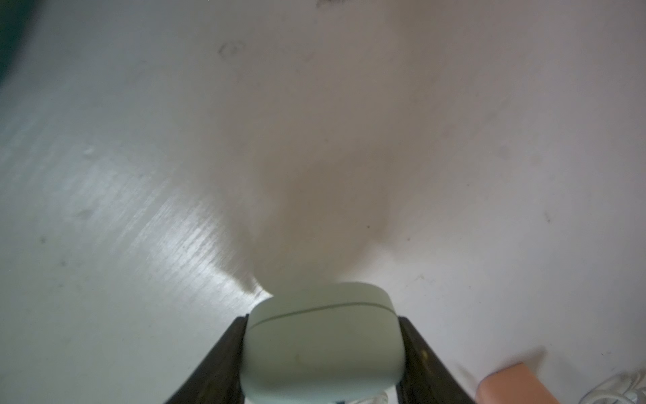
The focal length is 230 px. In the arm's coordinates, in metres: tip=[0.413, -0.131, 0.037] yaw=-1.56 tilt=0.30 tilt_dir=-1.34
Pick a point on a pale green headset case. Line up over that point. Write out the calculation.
Pale green headset case: at (321, 350)
Spot straight below the gripper: (321, 328)
Offset right in the image: about -0.006 m
Offset up in the image: about 0.014 m, ignoring height (the point only appears below the landing spot because of the viewpoint)
Image right, in the arm's axes = (cos(yaw), sin(yaw)) = (cos(-1.56), sin(-1.56)) = (0.011, -1.000)
Image up, in the arm's axes = (-sin(yaw), cos(yaw)) = (1.000, 0.011)
Move = offset right * image right + offset up * image up = -0.006 * (0.011, -1.000) + 0.014 * (1.000, 0.011) = (0.014, 0.006) m
Goal = tip + move = (0.413, -0.131) + (0.014, 0.006) = (0.427, -0.125) m
Length of the move = sqrt(0.014^2 + 0.006^2) = 0.015 m
Lined up before moving (within 0.02 m)? 0.015 < 0.02, so yes
